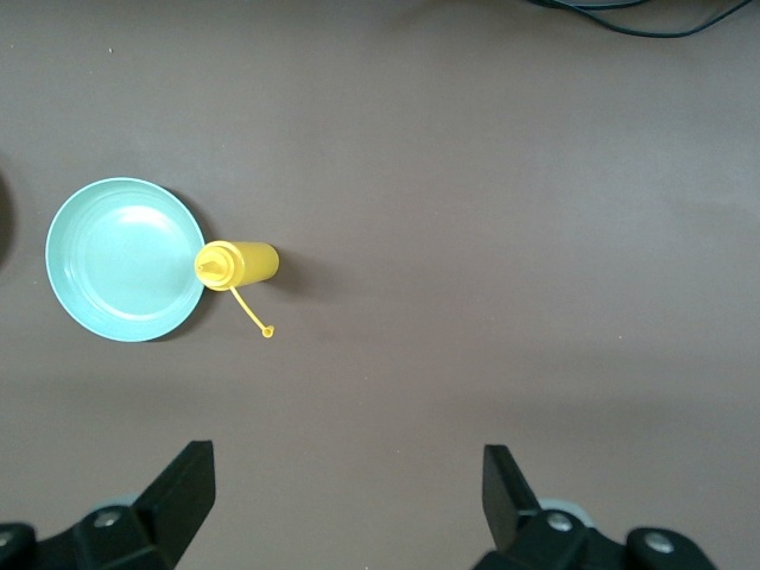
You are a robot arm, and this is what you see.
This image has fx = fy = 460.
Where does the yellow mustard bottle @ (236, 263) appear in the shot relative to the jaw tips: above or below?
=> above
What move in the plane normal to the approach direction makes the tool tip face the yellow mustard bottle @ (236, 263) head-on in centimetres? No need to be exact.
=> left by 12 cm, then up by 5 cm
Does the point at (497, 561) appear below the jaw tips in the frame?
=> yes
